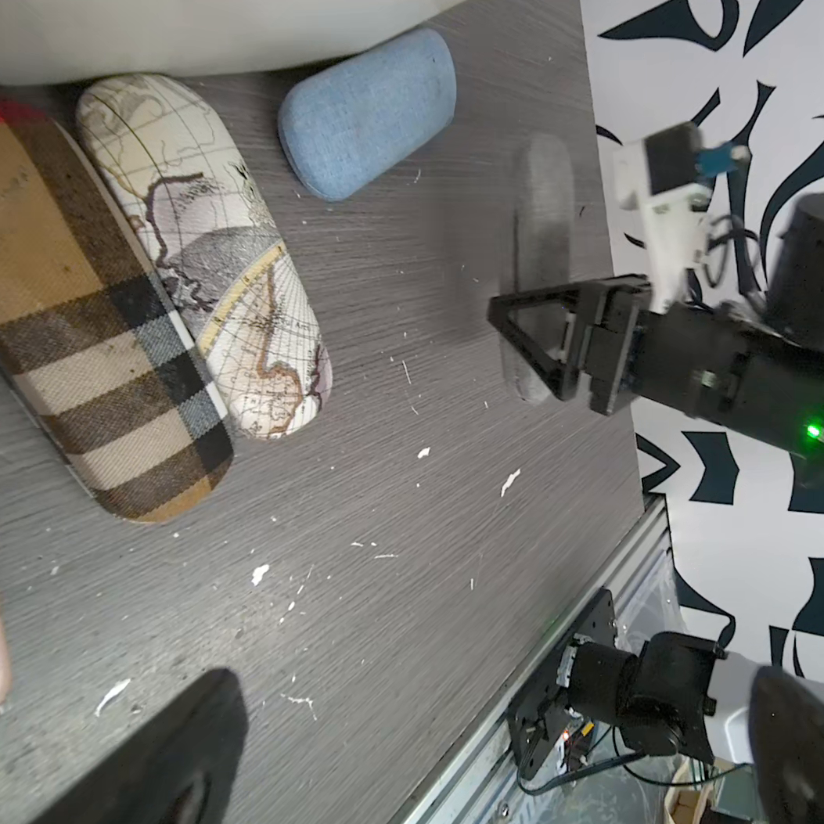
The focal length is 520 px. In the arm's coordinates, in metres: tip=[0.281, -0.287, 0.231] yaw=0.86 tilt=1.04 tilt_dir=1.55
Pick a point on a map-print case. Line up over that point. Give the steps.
Map-print case: at (204, 251)
Where the gripper would land: (88, 569)
Offset right in the picture ≈ 0.020 m
Offset up in the picture ≈ 0.127 m
Picture right, in the arm's axes = (cos(yaw), sin(yaw)) = (cos(0.86), sin(0.86)) = (0.652, 0.758)
Picture up, in the arm's axes = (-sin(yaw), cos(yaw)) = (-0.758, 0.652)
Move = offset right × picture right + offset up × picture up = 0.020 × (0.652, 0.758) + 0.127 × (-0.758, 0.652) = (-0.083, 0.098) m
Goal = tip + move = (0.281, -0.287) + (-0.083, 0.098) = (0.198, -0.189) m
Length of the move = √((-0.083)² + 0.098²) = 0.128 m
Lined up before moving (within 0.02 m)? 0.128 ≥ 0.02, so no
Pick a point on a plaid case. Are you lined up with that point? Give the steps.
Plaid case: at (59, 302)
Where the gripper would land: (88, 569)
Offset right in the picture ≈ -0.028 m
Offset up in the picture ≈ 0.094 m
Picture right, in the arm's axes = (cos(yaw), sin(yaw)) = (cos(0.86), sin(0.86)) = (0.652, 0.758)
Picture up, in the arm's axes = (-sin(yaw), cos(yaw)) = (-0.758, 0.652)
Move = offset right × picture right + offset up × picture up = -0.028 × (0.652, 0.758) + 0.094 × (-0.758, 0.652) = (-0.090, 0.040) m
Goal = tip + move = (0.281, -0.287) + (-0.090, 0.040) = (0.191, -0.247) m
Length of the move = √((-0.090)² + 0.040²) = 0.098 m
Lined up (within 0.02 m)? 0.098 ≥ 0.02, so no
